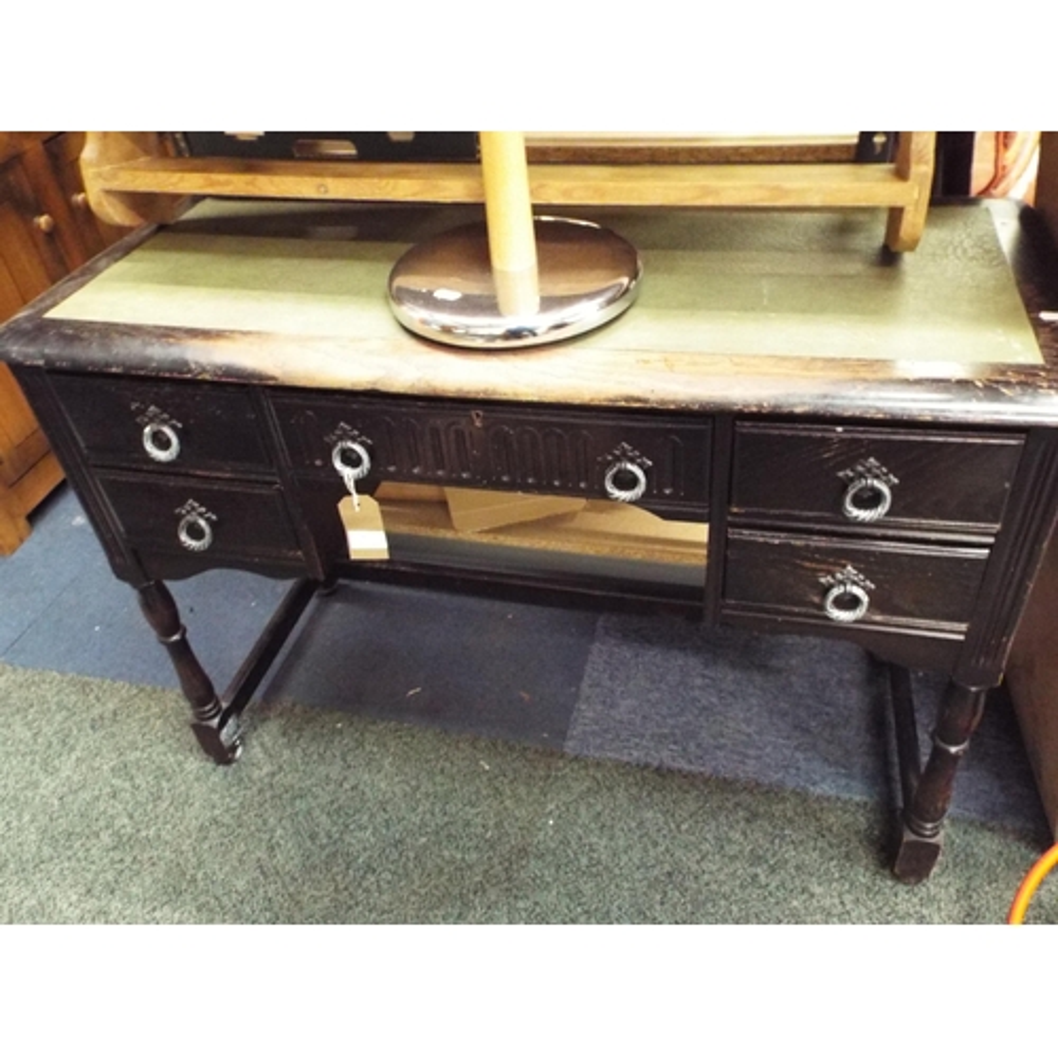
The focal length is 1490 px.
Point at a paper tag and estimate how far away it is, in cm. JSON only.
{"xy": [362, 527], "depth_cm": 203.7}
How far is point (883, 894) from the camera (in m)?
2.212
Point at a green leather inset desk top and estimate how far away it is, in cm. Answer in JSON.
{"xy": [673, 297], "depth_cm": 185.8}
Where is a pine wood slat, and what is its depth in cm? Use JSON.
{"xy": [540, 185], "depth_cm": 184.6}
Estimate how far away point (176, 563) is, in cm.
219.2
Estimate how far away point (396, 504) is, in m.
2.609
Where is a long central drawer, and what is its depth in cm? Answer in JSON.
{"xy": [504, 449], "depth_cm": 185.1}
